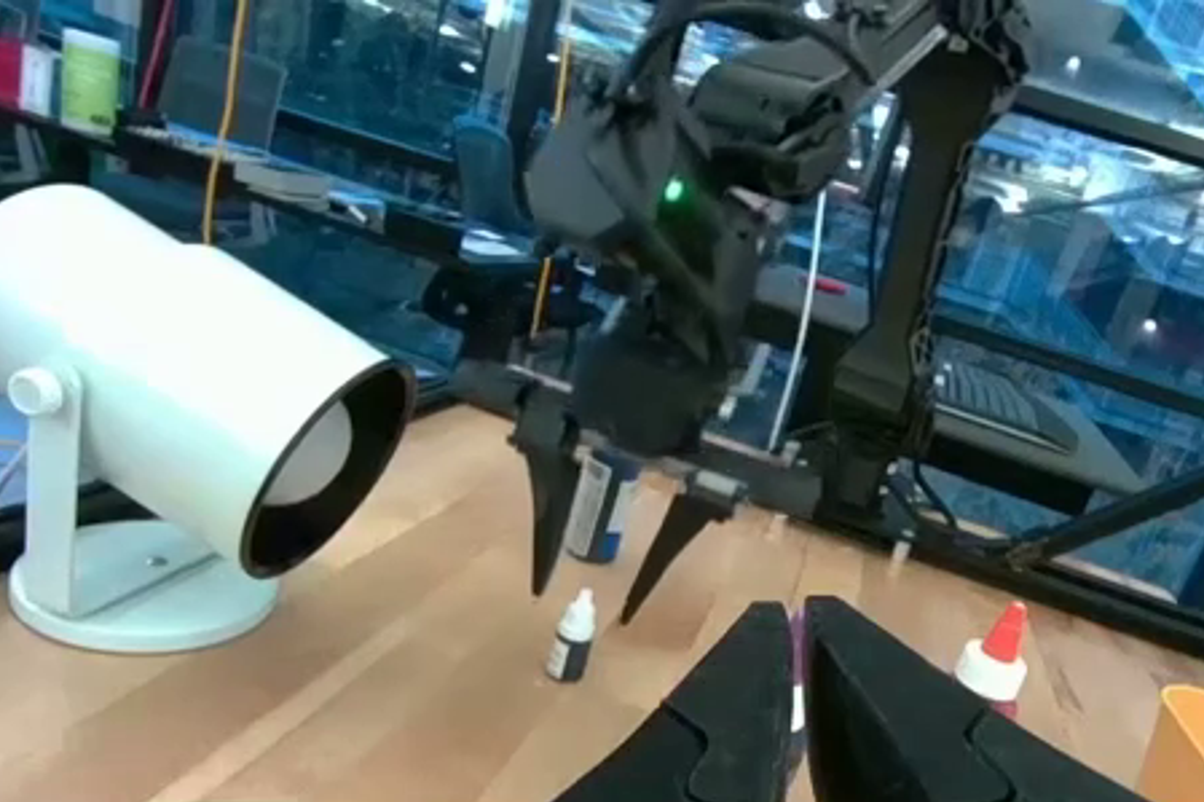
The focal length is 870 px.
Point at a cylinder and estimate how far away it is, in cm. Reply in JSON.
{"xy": [156, 390], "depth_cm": 31.5}
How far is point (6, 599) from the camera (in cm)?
36.5
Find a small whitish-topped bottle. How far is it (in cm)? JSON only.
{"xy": [569, 642], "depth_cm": 43.0}
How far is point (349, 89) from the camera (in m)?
2.84
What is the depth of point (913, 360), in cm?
69.1
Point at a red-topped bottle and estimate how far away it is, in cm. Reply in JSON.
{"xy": [996, 653], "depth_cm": 36.9}
